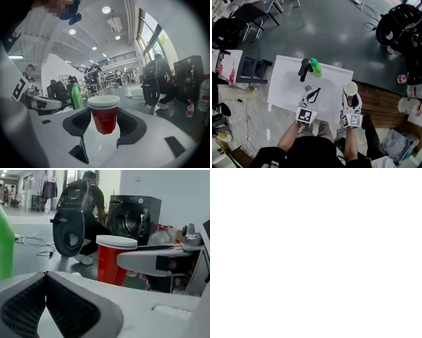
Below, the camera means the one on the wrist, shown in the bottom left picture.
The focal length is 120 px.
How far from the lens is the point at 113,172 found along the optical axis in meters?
2.644

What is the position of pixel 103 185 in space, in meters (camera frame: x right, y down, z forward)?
(0.065, -1.734, 2.925)

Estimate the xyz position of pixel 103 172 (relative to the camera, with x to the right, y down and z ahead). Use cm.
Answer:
(11.2, -205.2, 279.7)

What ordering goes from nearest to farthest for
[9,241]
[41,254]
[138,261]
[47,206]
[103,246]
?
[9,241], [138,261], [103,246], [41,254], [47,206]

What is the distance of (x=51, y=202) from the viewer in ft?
15.039

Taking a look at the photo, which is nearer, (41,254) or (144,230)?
(144,230)

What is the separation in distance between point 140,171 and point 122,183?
41.3 cm

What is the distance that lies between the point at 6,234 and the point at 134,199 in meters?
1.599

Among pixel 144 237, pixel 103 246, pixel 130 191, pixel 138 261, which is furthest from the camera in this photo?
pixel 130 191

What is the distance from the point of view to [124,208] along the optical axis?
5.315ft

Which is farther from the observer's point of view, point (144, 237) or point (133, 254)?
point (144, 237)

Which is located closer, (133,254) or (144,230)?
(133,254)

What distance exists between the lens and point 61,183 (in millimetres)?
3876

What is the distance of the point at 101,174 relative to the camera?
9.307 ft

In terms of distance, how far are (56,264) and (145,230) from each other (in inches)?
37.76

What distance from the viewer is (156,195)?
2.022 meters

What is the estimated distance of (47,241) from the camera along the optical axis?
1764 millimetres

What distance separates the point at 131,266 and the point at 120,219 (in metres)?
1.619

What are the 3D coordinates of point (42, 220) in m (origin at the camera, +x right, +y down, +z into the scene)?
(-1.714, -0.887, 3.008)

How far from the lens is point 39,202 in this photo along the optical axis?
14.595 ft

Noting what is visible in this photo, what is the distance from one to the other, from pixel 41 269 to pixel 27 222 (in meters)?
2.029

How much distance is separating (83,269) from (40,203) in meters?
4.527

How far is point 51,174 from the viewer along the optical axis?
12.744 ft
